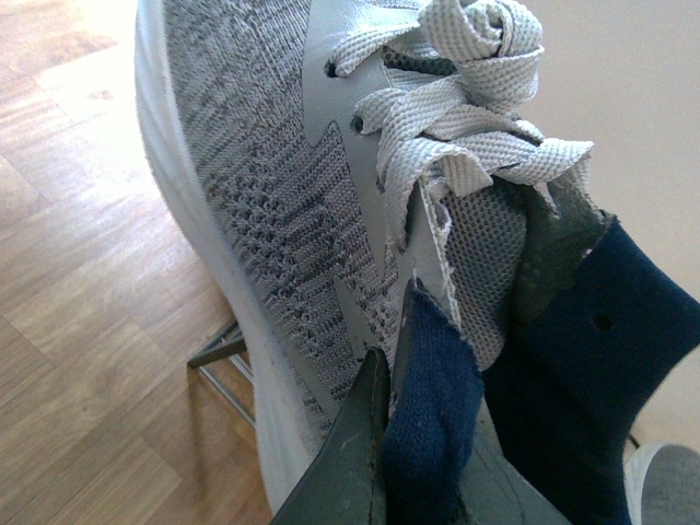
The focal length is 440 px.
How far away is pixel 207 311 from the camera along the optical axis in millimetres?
825

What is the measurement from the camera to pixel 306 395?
112 mm

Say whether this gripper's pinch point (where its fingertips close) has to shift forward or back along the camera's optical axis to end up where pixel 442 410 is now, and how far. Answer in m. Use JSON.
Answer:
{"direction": "back", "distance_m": 0.037}

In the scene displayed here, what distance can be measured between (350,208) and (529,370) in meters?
0.06

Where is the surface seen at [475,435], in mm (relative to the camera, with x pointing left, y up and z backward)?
(-19, -25, -64)

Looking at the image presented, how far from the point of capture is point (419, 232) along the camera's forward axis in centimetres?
8.1

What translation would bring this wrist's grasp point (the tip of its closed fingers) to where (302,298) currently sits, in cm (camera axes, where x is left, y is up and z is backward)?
(2.1, 1.3, -1.3)

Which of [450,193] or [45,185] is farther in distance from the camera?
[45,185]

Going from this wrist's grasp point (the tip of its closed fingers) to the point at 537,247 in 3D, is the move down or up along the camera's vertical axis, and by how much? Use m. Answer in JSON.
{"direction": "up", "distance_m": 0.026}

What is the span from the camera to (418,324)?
0.238 ft

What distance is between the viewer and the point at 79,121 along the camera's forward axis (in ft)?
2.63

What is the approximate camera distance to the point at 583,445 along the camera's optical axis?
100mm

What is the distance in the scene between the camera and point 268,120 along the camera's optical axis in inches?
4.66

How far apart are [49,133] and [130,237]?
0.23 meters

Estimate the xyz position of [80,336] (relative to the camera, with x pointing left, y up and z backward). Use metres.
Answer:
(0.442, -0.114, -0.709)

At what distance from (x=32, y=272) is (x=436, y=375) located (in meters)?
0.82

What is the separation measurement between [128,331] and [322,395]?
2.435 ft

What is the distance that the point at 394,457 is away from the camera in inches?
2.44

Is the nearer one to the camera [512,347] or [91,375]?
[512,347]

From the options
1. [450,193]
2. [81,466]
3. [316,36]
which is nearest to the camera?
[450,193]

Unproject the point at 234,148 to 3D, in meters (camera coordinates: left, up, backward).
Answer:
(0.032, 0.033, -0.121)

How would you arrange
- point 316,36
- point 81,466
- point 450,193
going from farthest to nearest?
point 81,466 → point 316,36 → point 450,193

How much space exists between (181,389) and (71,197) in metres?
0.39

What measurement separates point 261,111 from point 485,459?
100 mm

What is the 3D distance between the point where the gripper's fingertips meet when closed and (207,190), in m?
0.07

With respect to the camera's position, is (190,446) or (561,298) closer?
(561,298)

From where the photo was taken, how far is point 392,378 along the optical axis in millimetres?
75
